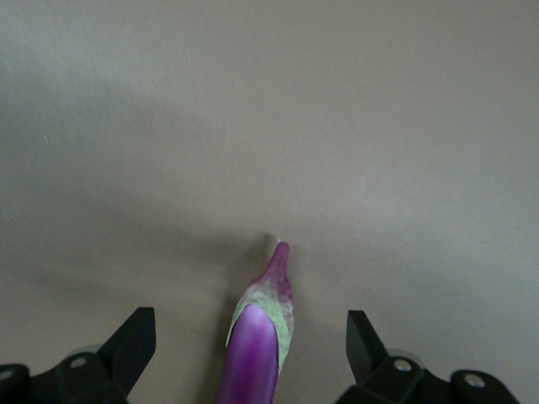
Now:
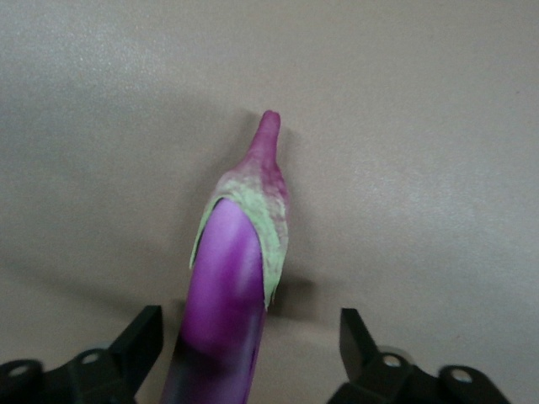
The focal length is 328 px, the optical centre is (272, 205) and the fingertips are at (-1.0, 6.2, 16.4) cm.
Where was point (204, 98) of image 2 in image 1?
[230, 227]
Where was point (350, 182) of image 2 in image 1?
[342, 277]
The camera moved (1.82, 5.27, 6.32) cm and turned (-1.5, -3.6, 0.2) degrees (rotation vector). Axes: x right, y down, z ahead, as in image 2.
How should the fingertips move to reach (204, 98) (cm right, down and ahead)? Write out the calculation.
Match in image 1: (230, 227)
Lens distortion: small
Without the rotation = (230, 227) rotated by (1.5, 3.6, -0.2) degrees = (251, 218)
Disparity in y = 218 - 98 = 120 px
Pixels from centre = 218 - 205 = 13 px
Depth = (focal length × move down - pixels from centre × move ahead) / disparity = (328 × 5.27 - 13 × 6.32) / 120 = (1728.56 - 82.16) / 120 = 1646.4 / 120 = 13.7 cm
Right of the camera = (x - centre x) × depth / focal length = (204 - 272) × 13.7 / 328 = -2.8 cm
Down from the camera = (y - centre y) × depth / focal length = (98 - 205) × 13.7 / 328 = -4.5 cm
From the fingertips = (right, down, depth) - fingertips = (-2.8, -4.5, 13.7) - (-1.0, 6.2, 16.4) = (-1.8, -10.7, -2.7) cm
Would closing now pinch that exact spot? no
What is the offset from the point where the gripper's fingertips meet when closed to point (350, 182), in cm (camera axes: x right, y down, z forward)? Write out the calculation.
Match in image 1: (342, 277)
Lens distortion: small
Without the rotation = (342, 277) rotated by (1.5, 3.6, -0.2) degrees = (364, 269)
Disparity in y = 269 - 182 = 87 px
Pixels from centre = 269 - 205 = 64 px
Depth = (focal length × move down - pixels from centre × move ahead) / disparity = (328 × 5.27 - 64 × 6.32) / 87 = (1728.56 - 404.48) / 87 = 1324.08 / 87 = 15.2 cm
Right of the camera = (x - centre x) × depth / focal length = (350 - 272) × 15.2 / 328 = 3.6 cm
Down from the camera = (y - centre y) × depth / focal length = (182 - 205) × 15.2 / 328 = -1.1 cm
From the fingertips = (right, down, depth) - fingertips = (3.6, -1.1, 15.2) - (-1.0, 6.2, 16.4) = (4.6, -7.3, -1.2) cm
Would closing now pinch that exact spot? no
